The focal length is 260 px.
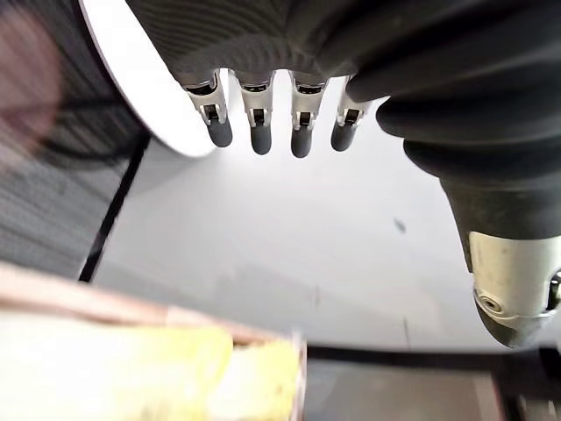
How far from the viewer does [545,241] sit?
0.07 m

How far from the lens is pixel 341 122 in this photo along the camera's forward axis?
14.7cm

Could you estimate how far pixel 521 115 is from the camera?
50 mm

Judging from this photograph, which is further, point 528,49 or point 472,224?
point 472,224

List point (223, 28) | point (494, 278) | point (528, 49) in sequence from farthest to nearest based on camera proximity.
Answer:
point (494, 278), point (223, 28), point (528, 49)

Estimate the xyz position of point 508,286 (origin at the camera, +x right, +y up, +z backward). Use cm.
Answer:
(7.3, -2.2, -8.8)

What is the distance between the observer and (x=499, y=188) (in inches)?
2.56

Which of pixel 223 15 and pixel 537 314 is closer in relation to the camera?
pixel 223 15

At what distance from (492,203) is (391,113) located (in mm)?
36

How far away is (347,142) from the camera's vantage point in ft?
0.53

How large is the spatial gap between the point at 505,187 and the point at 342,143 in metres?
0.11

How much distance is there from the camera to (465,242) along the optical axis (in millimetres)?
91

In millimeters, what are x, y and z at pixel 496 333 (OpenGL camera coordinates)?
(83, -46, -106)

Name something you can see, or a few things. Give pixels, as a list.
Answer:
- cabbage [132,378]

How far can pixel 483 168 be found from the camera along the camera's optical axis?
0.06m

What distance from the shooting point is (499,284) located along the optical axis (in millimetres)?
89

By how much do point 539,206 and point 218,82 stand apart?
0.12 m
